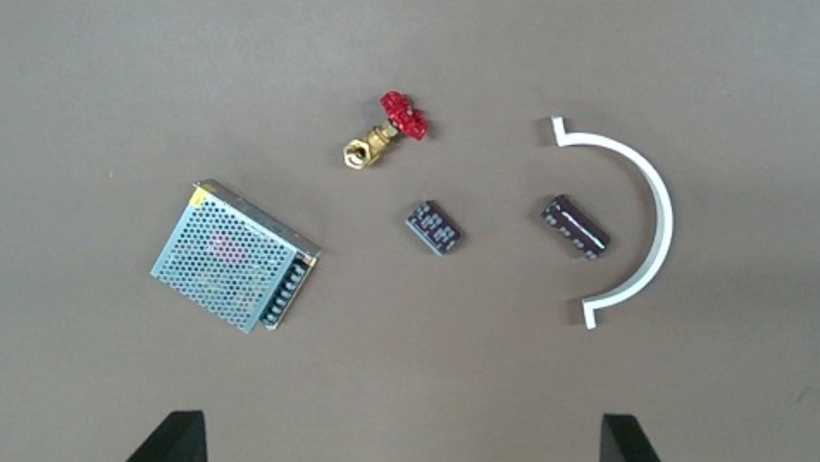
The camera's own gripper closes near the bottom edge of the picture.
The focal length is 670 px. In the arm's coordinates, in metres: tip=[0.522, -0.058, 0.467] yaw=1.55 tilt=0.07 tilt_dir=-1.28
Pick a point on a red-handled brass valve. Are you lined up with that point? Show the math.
Red-handled brass valve: at (402, 118)
Where the gripper would land: (467, 209)
Error right in the picture ≈ -0.053 m
Error up in the picture ≈ 0.087 m
Picture right, in the arm's axes = (cos(yaw), sin(yaw)) = (cos(1.55), sin(1.55)) = (0.021, 1.000)
Picture up, in the arm's axes = (-sin(yaw), cos(yaw)) = (-1.000, 0.021)
Move = error right · picture right + error up · picture up = -0.053 · (0.021, 1.000) + 0.087 · (-1.000, 0.021) = (-0.088, -0.051) m
Target = tip + move = (0.522, -0.058) + (-0.088, -0.051) = (0.434, -0.109) m
Distance to move = √((-0.088)² + (-0.051)²) = 0.102 m
Lined up (within 0.02 m)? 0.102 ≥ 0.02, so no
